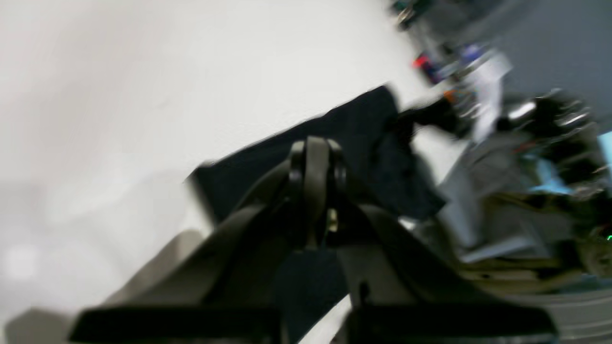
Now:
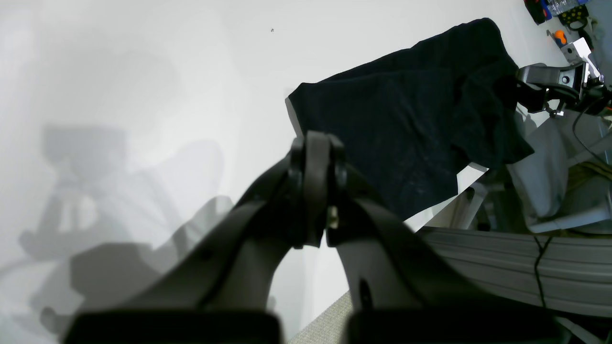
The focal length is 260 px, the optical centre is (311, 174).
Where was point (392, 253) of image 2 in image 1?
on the gripper
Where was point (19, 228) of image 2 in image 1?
out of view
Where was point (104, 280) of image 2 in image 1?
out of view
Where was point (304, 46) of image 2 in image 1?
[207, 120]
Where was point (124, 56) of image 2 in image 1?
out of view
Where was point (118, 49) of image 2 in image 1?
out of view
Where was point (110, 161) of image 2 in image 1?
out of view
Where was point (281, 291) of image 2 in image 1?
out of view
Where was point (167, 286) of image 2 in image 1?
on the gripper
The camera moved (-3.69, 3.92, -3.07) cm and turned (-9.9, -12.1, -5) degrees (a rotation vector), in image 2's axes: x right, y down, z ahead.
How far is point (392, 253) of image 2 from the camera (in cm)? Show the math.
Match in image 1: it moves with the camera, so can't triangulate
Depth ≈ 6.4 cm
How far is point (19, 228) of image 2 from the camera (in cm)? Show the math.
Match in image 1: out of view, so can't triangulate
Depth ≈ 18.7 cm
